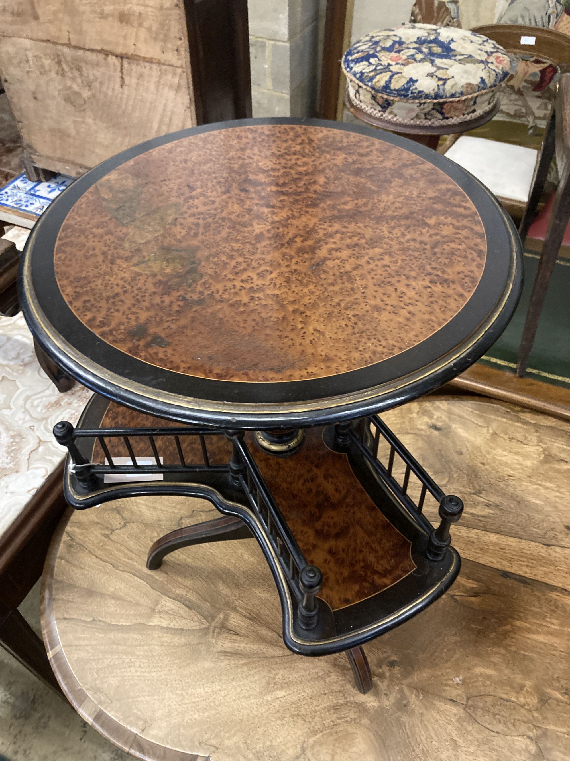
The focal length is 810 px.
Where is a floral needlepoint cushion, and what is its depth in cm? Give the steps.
Position in the image: (425, 74)
Edge pixels: (345, 74), (509, 74)
Size in the image = 509 - 345 = 164 px
Physical size ≈ 31.3 cm
Distance = focal length * physical size / size in the image = 810 * 31.3 / 164 = 154.6 cm
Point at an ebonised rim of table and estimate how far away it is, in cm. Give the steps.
Position in the image: (304, 403)
Edge pixels: (42, 346), (513, 308)
Size in the image = sqrt((513 - 42)^2 + (346 - 308)^2) = 473 px
Physical size ≈ 51.5 cm
Distance = focal length * physical size / size in the image = 810 * 51.5 / 473 = 88.2 cm
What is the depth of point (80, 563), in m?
1.34
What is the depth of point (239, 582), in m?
1.33
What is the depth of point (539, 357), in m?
1.74
